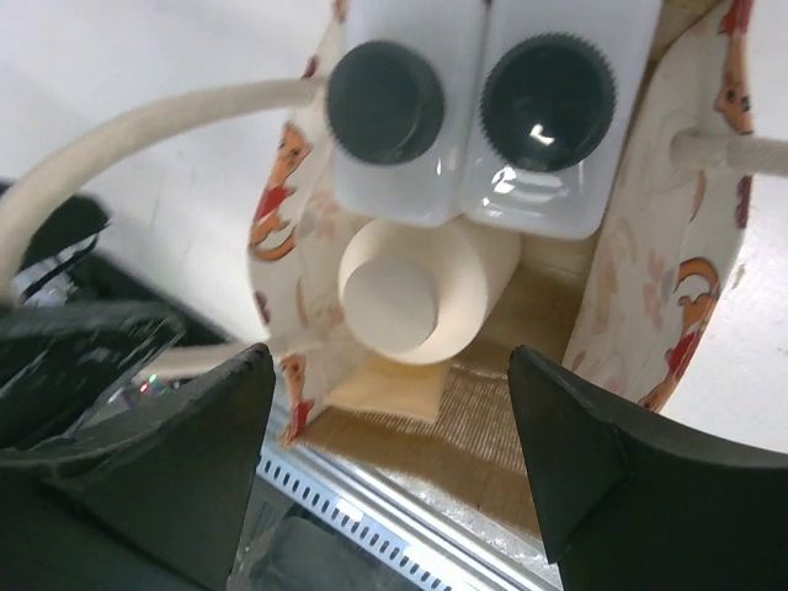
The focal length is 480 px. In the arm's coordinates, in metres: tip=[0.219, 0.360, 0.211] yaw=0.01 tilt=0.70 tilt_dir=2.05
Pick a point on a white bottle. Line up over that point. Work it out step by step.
White bottle: pixel (420, 289)
Going straight down, the gripper lands at: (427, 320)
Offset right in the image ≈ -0.003 m
Offset up in the image ≈ 0.012 m
Image right, in the arm's axes = (cos(yaw), sin(yaw)) = (cos(0.01), sin(0.01)) = (1.000, 0.010)
Image up, in the arm's axes = (-sin(yaw), cos(yaw)) = (-0.010, 1.000)
Move = offset right × image right + offset up × image up = -0.003 × (1.000, 0.010) + 0.012 × (-0.010, 1.000) = (-0.003, 0.012) m
Goal = tip + move = (0.219, 0.360) + (-0.003, 0.012) = (0.216, 0.372) m
Distance to move = √((-0.003)² + 0.012²) = 0.012 m
Lined up already (within 0.02 m)? 0.012 < 0.02, so yes
